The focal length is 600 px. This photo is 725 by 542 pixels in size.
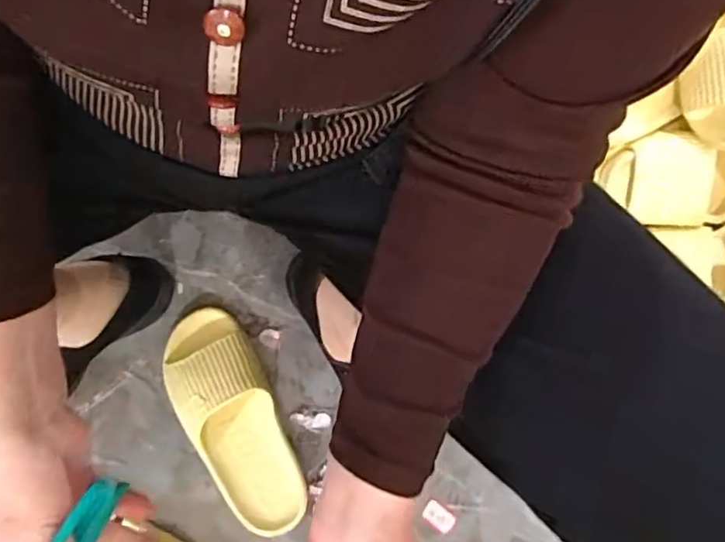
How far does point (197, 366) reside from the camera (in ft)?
2.062

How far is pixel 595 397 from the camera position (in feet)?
1.255

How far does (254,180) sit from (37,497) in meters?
0.220

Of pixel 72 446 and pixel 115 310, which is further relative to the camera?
pixel 115 310

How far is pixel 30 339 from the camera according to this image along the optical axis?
0.982ft

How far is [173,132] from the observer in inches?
13.31

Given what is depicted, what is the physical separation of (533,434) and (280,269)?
15.09 inches

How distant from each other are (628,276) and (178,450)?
0.489 metres

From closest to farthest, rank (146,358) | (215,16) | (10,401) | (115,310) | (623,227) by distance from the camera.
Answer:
(215,16) → (10,401) → (623,227) → (115,310) → (146,358)

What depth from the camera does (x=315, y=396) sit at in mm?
682

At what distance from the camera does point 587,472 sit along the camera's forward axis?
370 mm

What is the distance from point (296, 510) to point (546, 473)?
340 millimetres

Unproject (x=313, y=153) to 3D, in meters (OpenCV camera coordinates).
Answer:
(-0.032, -0.072, 0.371)

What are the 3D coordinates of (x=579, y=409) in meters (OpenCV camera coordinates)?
(0.128, 0.085, 0.385)

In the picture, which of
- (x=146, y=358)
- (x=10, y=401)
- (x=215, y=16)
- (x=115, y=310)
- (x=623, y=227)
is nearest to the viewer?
(x=215, y=16)

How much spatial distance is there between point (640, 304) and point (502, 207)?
118 millimetres

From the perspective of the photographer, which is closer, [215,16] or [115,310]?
[215,16]

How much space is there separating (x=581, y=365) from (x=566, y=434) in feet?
0.143

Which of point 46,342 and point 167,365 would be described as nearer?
point 46,342

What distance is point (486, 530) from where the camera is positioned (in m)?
0.683

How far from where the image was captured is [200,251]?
697mm

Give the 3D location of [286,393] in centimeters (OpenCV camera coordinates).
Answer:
(-9.0, 14.1, 68.2)

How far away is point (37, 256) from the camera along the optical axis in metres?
0.324
